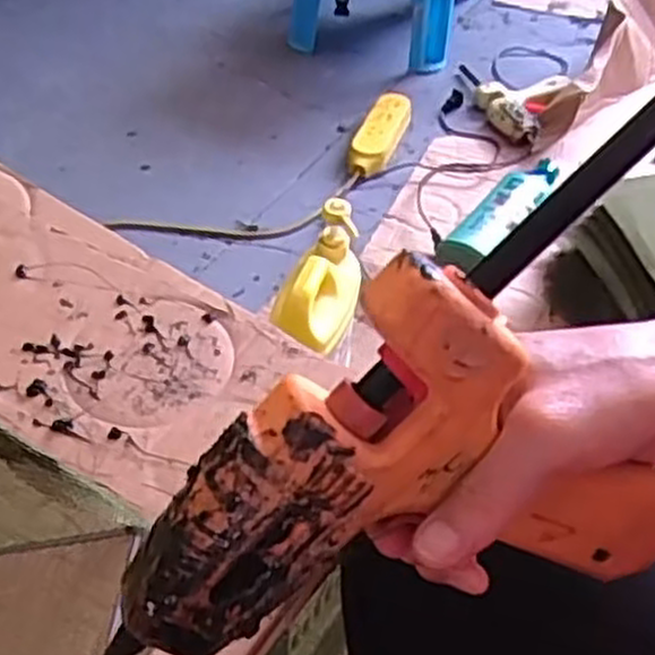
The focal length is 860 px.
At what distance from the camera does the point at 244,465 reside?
0.857 ft

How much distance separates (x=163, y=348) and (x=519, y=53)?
118.4cm

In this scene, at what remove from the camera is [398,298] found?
0.251 metres

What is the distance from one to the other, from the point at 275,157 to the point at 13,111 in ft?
1.456

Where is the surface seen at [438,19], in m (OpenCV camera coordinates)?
(0.183, -0.514, 1.541)

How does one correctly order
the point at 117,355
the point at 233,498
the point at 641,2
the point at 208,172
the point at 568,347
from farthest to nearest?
the point at 641,2 → the point at 208,172 → the point at 117,355 → the point at 568,347 → the point at 233,498

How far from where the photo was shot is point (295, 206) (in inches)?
49.63

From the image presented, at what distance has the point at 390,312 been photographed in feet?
0.824

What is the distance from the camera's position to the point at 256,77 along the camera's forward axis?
5.018 feet

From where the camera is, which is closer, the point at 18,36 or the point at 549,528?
the point at 549,528

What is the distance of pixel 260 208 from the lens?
1264mm

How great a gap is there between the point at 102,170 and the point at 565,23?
35.97 inches

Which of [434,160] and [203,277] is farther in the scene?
[434,160]

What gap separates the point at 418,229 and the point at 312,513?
101.9cm

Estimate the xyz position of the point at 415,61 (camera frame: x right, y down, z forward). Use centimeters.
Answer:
(14.9, -45.7, 157.5)

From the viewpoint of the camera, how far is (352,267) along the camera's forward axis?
909 millimetres

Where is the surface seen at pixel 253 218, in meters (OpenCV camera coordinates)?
(-0.106, -0.153, 1.246)

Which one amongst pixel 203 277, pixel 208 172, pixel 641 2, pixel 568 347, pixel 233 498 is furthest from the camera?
pixel 641 2

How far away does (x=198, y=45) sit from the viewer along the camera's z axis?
1614 millimetres

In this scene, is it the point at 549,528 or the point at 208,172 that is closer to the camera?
the point at 549,528

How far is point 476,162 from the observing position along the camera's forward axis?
136.2 centimetres

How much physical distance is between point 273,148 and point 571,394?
1156 millimetres

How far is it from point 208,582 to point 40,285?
0.424 m
